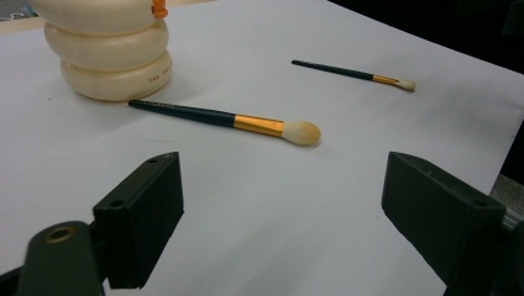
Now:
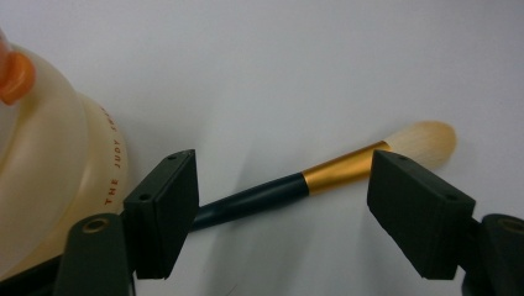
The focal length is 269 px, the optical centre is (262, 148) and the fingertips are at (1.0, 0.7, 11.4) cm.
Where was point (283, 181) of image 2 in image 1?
[218, 112]
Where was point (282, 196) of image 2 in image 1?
[215, 116]
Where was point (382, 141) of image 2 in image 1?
[282, 120]
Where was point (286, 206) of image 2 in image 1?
[214, 127]
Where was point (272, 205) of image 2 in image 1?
[203, 120]
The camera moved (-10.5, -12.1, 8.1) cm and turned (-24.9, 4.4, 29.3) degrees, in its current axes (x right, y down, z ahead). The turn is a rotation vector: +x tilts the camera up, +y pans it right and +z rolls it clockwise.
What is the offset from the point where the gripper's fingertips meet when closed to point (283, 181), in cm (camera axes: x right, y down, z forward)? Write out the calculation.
In image 1: (218, 112)
Lens distortion: small
Corrected for the turn = (218, 112) rotated by (24.9, -4.4, -29.3) degrees = (142, 20)
Parallax in y = 20 - 181 = -161 px
Pixels from centre = 20 - 148 = -128 px
Depth = (focal length × move down - pixels from centre × move ahead) / parallax = (269 × (-12.1) - (-128) × 8.1) / (-161) = (-3254.9 - (-1036.8)) / (-161) = -2218.1 / (-161) = 13.8 cm
Right of the camera = (x - centre x) × depth / focal length = (283 - 262) × 13.8 / 269 = 1.1 cm
Down from the camera = (y - centre y) × depth / focal length = (181 - 148) × 13.8 / 269 = 1.7 cm
Offset = (right, down, depth) - fingertips = (1.1, 1.7, 13.8) - (1.0, 0.7, 11.4) = (0.1, 1.0, 2.4) cm
Between the fingers? no
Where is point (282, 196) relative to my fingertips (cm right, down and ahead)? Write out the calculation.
In image 1: (215, 116)
Lens distortion: small
Corrected for the turn = (215, 116) rotated by (24.9, -4.4, -29.3) degrees = (142, 26)
Parallax in y = 26 - 196 = -170 px
Pixels from centre = 26 - 148 = -122 px
Depth = (focal length × move down - pixels from centre × move ahead) / parallax = (269 × (-12.1) - (-122) × 8.1) / (-170) = (-3254.9 - (-988.2)) / (-170) = -2266.7 / (-170) = 13.3 cm
Right of the camera = (x - centre x) × depth / focal length = (282 - 262) × 13.3 / 269 = 1.0 cm
Down from the camera = (y - centre y) × depth / focal length = (196 - 148) × 13.3 / 269 = 2.4 cm
Offset = (right, down, depth) - fingertips = (1.0, 2.4, 13.3) - (1.0, 0.7, 11.4) = (0.0, 1.7, 1.9) cm
Between the fingers? no
